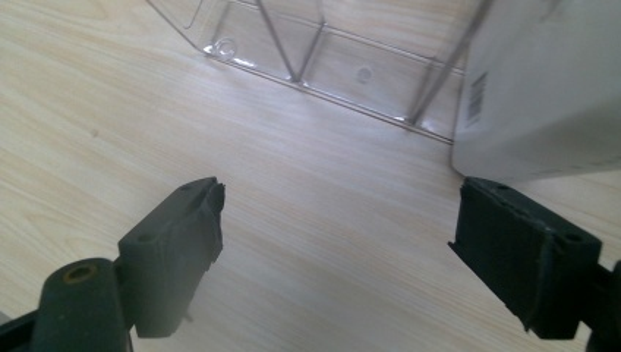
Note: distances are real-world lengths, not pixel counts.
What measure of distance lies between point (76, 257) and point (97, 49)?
0.525 ft

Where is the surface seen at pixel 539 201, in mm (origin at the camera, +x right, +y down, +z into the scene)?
(136, 15, 186)

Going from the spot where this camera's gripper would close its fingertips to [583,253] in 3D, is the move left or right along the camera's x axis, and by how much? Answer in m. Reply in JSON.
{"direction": "right", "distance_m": 0.046}

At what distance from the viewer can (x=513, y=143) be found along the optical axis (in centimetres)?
12.5

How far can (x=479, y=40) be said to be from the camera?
7.45 inches

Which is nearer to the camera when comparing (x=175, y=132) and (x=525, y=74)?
(x=525, y=74)

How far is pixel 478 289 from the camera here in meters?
0.186

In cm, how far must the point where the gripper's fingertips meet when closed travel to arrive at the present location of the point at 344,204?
9.3

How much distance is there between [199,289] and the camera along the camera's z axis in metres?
0.214

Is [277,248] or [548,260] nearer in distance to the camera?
[548,260]

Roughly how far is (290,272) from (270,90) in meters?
0.123

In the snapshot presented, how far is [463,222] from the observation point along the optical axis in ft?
0.309

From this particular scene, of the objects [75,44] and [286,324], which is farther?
[75,44]

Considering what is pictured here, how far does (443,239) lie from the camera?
7.55 inches

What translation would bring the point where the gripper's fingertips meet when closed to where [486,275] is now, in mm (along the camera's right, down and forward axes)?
(38, 20, -28)

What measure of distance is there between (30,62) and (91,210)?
137mm

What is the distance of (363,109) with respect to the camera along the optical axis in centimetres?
20.8

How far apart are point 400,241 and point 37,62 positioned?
12.30 inches

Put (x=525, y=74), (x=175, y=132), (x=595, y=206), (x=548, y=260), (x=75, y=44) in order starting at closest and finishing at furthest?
(x=548, y=260)
(x=525, y=74)
(x=595, y=206)
(x=175, y=132)
(x=75, y=44)

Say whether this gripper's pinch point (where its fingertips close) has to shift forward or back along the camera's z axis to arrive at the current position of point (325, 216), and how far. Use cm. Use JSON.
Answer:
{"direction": "forward", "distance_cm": 9.2}

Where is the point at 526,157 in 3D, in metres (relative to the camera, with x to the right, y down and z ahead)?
(0.087, -0.007, 0.126)

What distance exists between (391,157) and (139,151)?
0.179m

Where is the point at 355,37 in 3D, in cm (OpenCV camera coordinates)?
(3.0, -9.3, 21.4)

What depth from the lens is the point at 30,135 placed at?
251 mm

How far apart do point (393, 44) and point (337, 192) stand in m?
0.104

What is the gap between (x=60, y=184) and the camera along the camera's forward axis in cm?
24.1

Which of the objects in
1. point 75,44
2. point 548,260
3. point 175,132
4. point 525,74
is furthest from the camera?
point 75,44
